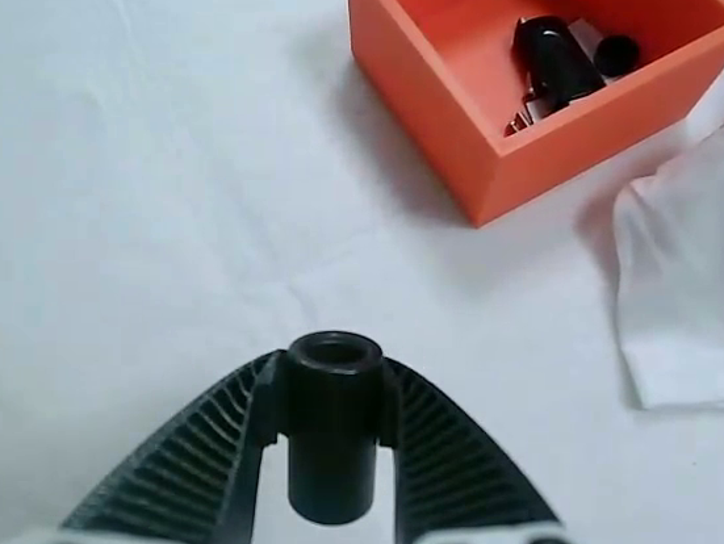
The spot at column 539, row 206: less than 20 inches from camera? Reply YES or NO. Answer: YES.
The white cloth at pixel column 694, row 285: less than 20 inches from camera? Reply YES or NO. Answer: YES.
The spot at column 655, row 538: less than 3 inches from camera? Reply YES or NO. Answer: NO.
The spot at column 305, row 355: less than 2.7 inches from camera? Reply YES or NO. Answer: NO.
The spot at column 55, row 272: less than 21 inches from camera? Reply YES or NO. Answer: YES.
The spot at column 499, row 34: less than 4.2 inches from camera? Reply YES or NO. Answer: NO.
